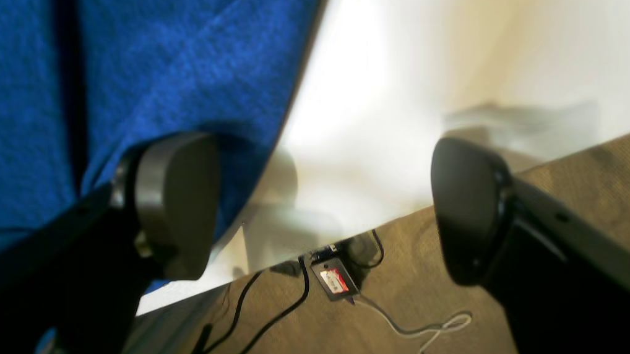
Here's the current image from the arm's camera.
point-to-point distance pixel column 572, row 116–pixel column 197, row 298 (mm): 478
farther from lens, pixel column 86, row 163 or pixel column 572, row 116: pixel column 86, row 163
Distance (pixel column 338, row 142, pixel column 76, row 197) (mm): 117
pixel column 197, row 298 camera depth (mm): 468
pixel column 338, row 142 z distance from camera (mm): 116
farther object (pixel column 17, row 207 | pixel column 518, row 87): pixel column 17, row 207
